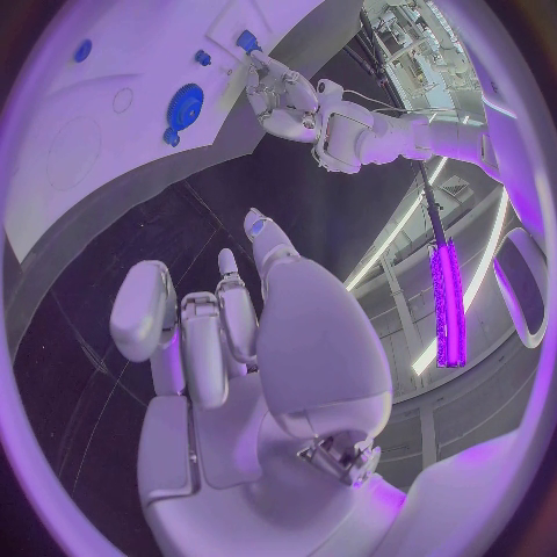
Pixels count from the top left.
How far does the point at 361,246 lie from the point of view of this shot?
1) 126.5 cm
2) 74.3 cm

1

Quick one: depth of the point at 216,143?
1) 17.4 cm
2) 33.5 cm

2

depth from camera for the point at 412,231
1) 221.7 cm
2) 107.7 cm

1

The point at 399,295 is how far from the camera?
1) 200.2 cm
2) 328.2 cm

1

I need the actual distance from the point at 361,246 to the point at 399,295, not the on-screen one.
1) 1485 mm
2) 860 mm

1

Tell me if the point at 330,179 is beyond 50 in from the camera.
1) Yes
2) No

2

